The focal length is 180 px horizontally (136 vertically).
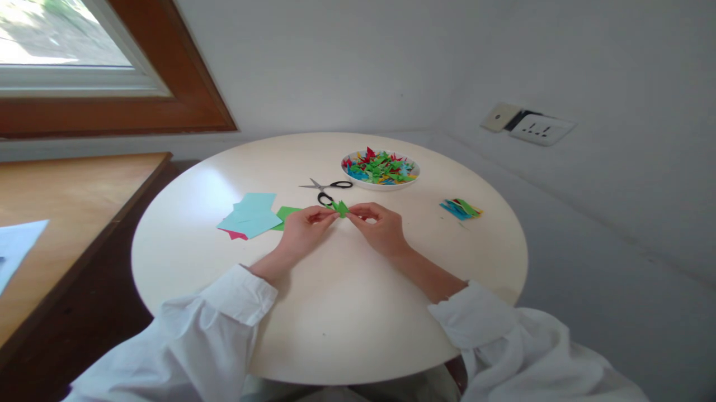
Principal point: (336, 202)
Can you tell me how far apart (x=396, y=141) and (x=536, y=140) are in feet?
1.235

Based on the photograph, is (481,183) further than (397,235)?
Yes

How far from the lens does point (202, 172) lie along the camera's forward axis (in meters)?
0.473

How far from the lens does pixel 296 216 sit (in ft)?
0.853

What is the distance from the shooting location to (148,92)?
517 millimetres

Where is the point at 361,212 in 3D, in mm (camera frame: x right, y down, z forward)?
(41, 22, 292)

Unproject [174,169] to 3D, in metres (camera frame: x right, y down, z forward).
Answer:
(-0.558, -0.151, 0.616)

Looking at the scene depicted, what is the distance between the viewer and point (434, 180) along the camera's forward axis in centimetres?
45.5

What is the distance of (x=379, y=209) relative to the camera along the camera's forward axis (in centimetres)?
26.4

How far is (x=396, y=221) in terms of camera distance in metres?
0.259

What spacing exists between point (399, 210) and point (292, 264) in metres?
0.259

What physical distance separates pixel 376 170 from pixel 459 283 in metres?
0.307

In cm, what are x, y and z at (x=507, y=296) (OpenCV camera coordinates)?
(24.4, 17.9, 25.7)

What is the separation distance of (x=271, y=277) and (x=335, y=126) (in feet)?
2.558

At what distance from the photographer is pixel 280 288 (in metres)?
0.238

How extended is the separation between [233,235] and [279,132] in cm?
65.6

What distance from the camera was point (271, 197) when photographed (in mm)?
400

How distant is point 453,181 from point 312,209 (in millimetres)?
394

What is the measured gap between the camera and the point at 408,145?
0.636 metres
